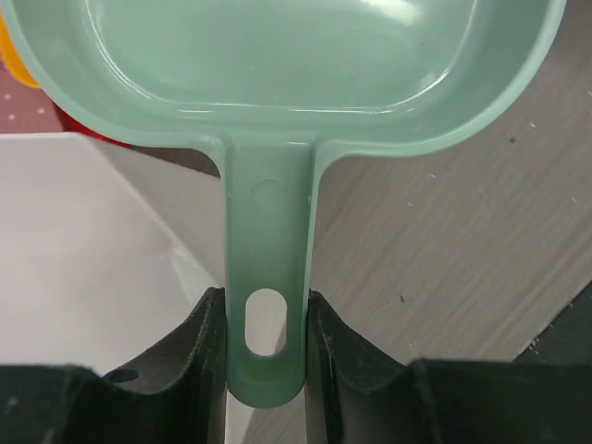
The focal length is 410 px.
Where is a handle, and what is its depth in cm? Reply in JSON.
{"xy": [269, 178], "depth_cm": 10.6}
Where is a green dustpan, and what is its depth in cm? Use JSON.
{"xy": [278, 85], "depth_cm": 11.5}
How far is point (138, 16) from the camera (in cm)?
11.6
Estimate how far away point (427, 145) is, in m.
0.10
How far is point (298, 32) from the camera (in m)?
0.11
